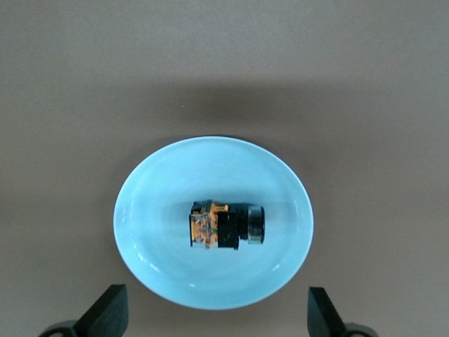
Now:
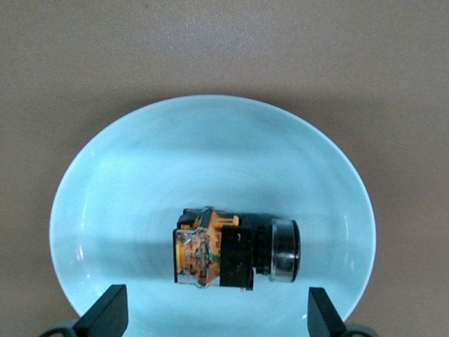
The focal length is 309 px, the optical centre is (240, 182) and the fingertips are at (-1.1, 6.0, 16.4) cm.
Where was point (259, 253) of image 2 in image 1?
[241, 227]
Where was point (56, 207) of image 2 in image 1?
[116, 209]
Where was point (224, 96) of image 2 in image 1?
[219, 137]
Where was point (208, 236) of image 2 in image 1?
[210, 217]
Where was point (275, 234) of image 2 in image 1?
[249, 215]
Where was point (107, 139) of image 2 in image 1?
[146, 163]
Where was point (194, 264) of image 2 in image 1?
[202, 234]
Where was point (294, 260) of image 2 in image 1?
[261, 230]
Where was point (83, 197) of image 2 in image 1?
[131, 198]
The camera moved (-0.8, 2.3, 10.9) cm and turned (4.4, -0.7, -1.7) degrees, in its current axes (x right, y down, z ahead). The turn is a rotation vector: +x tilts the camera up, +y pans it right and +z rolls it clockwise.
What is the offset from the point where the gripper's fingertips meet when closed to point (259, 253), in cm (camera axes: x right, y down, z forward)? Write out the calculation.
Same point in image 1: (241, 227)
Lens distortion: small
Without the rotation = (241, 227) rotated by (-4.4, 0.7, 1.7) degrees = (243, 252)
Disparity in x = 243 - 259 = -16 px
Pixels from centre = 243 - 240 = 3 px
Depth = (focal length * move right - pixels from centre * move ahead) / disparity = (309 * (-0.8) - 3 * 10.9) / (-16) = (-247.2 - 32.7) / (-16) = -279.9 / (-16) = 17.5 cm
Right of the camera = (x - centre x) * depth / focal length = (259 - 240) * 17.5 / 309 = 1.1 cm
Down from the camera = (y - centre y) * depth / focal length = (253 - 182) * 17.5 / 309 = 4.0 cm
From the fingertips = (right, down, depth) - fingertips = (1.1, 4.0, 17.5) - (-1.1, 6.0, 16.4) = (2.2, -2.0, 1.1) cm
Would the fingertips close on that exact spot? maybe
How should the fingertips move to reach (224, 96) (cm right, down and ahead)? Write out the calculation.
Same point in image 1: (219, 137)
Lens distortion: small
Without the rotation = (219, 137) rotated by (-4.4, 0.7, 1.7) degrees = (224, 160)
Disparity in y = 160 - 96 = 64 px
Pixels from centre = 160 - 182 = -22 px
Depth = (focal length * move down - pixels from centre * move ahead) / disparity = (309 * 2.3 - (-22) * 10.9) / 64 = (710.7 - (-239.8)) / 64 = 950.5 / 64 = 14.9 cm
Right of the camera = (x - centre x) * depth / focal length = (224 - 240) * 14.9 / 309 = -0.8 cm
Down from the camera = (y - centre y) * depth / focal length = (96 - 182) * 14.9 / 309 = -4.1 cm
From the fingertips = (right, down, depth) - fingertips = (-0.8, -4.1, 14.9) - (-1.1, 6.0, 16.4) = (0.3, -10.1, -1.5) cm
Would the fingertips close on that exact spot? no
